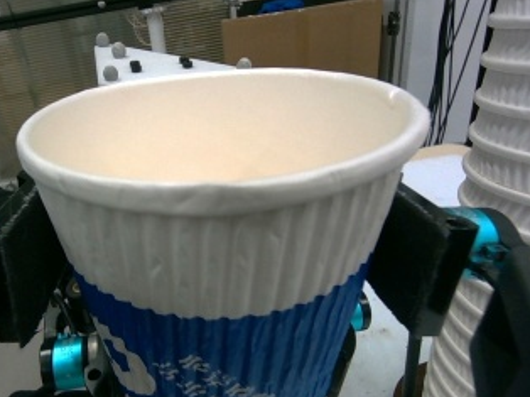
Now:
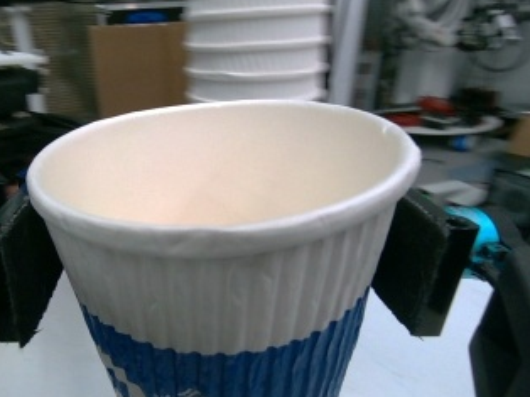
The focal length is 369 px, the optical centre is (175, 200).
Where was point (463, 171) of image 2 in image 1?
out of view
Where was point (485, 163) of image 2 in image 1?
out of view
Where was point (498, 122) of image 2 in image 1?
out of view
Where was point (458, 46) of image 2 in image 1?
out of view
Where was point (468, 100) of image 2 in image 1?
out of view
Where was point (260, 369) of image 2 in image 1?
on the gripper
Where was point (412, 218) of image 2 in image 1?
on the gripper
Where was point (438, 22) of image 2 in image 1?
out of view
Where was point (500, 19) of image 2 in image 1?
out of view
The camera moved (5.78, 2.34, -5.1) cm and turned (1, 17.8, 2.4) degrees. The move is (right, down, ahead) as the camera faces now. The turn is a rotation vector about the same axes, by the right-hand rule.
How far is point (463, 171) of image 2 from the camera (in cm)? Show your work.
In image 1: out of view, so can't triangulate
Depth by eye ≈ 212.2 cm
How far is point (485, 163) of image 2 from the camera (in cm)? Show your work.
In image 1: out of view, so can't triangulate
Depth by eye ≈ 221.8 cm
